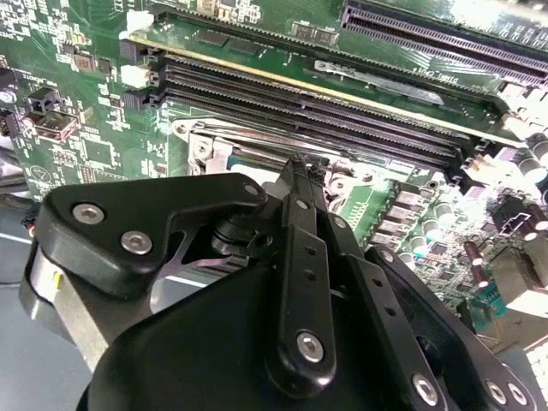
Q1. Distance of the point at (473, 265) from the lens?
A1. 198 mm.

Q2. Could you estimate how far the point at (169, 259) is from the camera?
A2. 93 mm.

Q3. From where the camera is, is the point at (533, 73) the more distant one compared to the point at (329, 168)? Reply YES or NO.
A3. NO.

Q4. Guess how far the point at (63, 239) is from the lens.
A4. 67 mm.

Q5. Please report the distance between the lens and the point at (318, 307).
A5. 72 mm.

